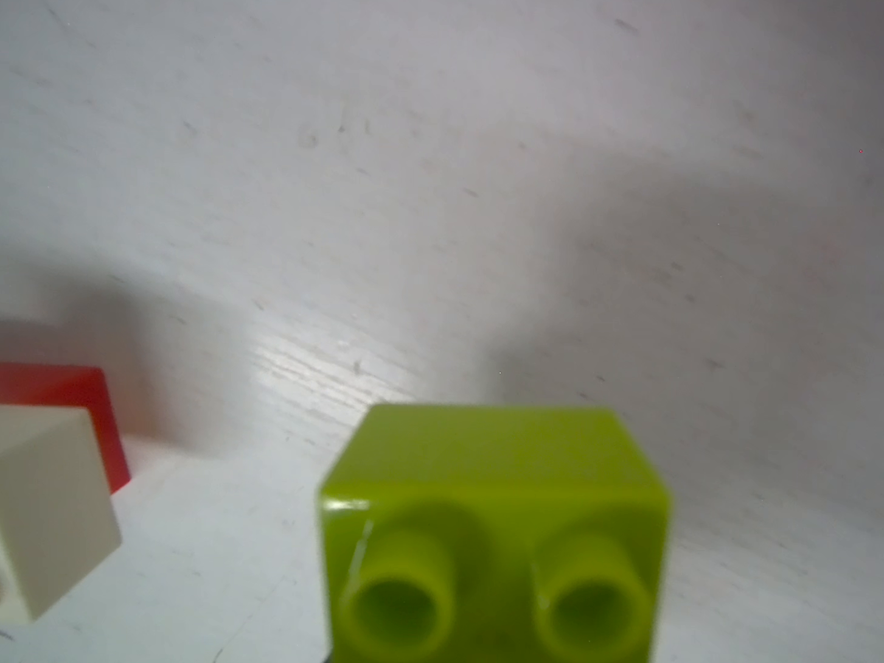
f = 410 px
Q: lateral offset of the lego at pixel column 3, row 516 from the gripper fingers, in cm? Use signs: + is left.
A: 8.3
